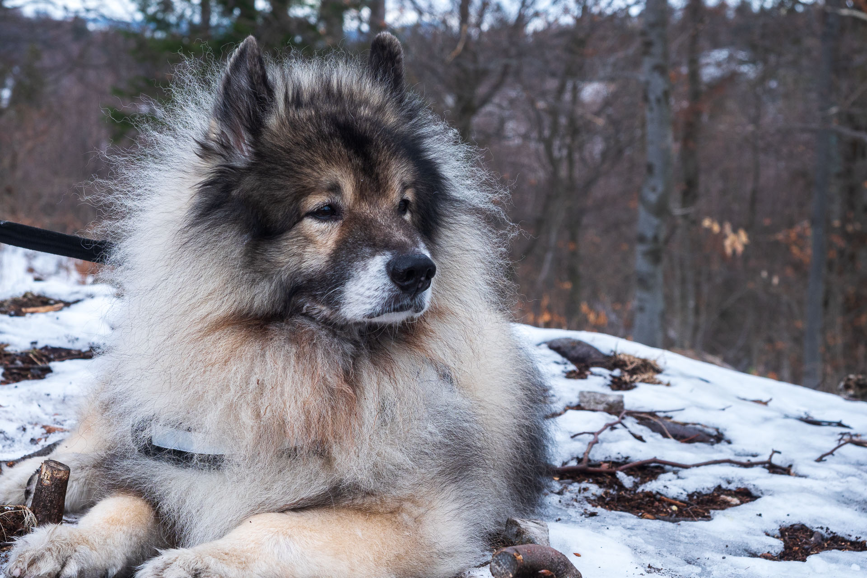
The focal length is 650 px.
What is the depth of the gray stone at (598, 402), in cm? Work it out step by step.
Edge pixels: (578, 400), (624, 405)
Physical size: about 28.8 cm
Size in the image = sqrt((624 - 578)^2 + (405 - 400)^2) = 46 px
Distance = focal length * physical size / size in the image = 650 * 28.8 / 46 = 407.0 cm
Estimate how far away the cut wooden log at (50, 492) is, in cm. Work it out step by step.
Edge pixels: (53, 460), (42, 525)
Physical size: about 21.2 cm
Size in the image = sqrt((53 - 42)^2 + (525 - 460)^2) = 66 px
Distance = focal length * physical size / size in the image = 650 * 21.2 / 66 = 208.8 cm
